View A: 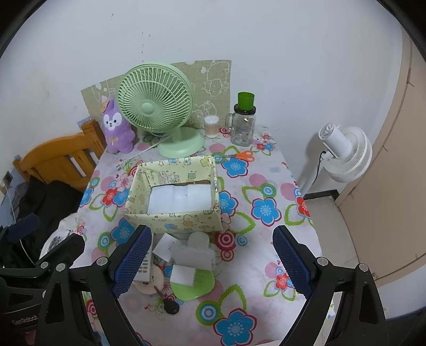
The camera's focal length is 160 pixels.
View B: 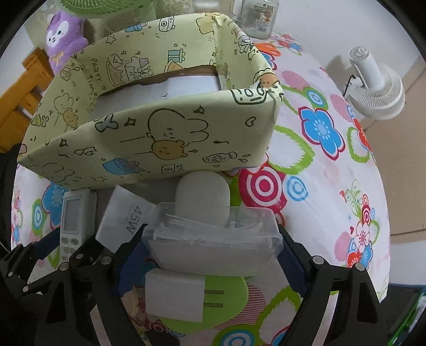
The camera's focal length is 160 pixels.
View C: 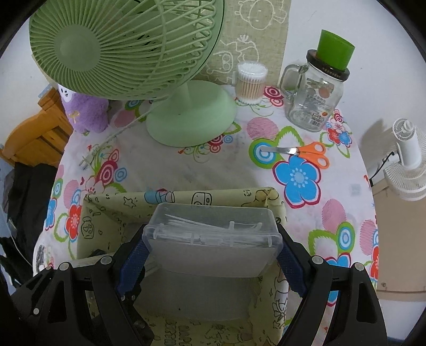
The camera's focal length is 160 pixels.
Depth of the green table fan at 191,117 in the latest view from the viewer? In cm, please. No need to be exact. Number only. 26
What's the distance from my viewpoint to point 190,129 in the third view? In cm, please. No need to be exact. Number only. 26
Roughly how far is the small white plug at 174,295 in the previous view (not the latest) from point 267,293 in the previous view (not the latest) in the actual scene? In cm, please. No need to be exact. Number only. 9
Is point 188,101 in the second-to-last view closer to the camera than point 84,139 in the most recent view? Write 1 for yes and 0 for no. 1
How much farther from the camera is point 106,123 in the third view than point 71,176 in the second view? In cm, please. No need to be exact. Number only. 20
